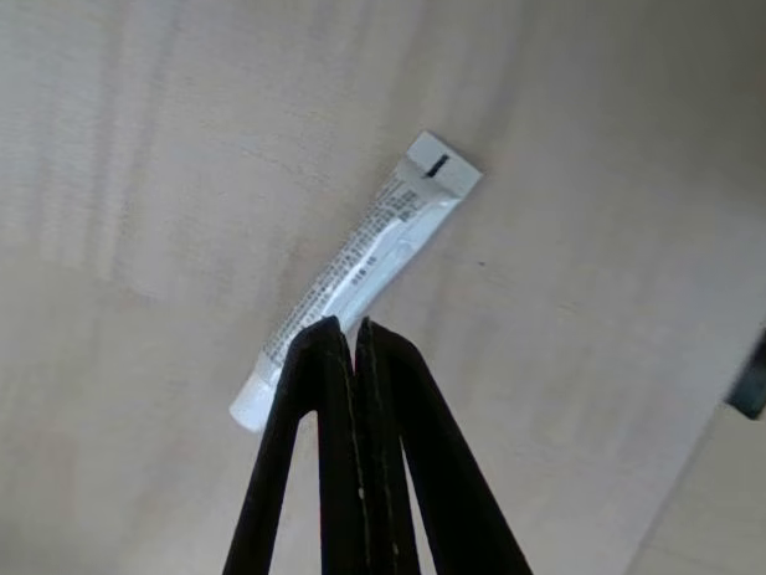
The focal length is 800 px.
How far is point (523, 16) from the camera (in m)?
0.16
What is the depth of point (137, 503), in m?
0.20
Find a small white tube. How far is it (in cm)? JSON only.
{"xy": [355, 276], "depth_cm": 17.5}
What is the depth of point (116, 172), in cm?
18.1
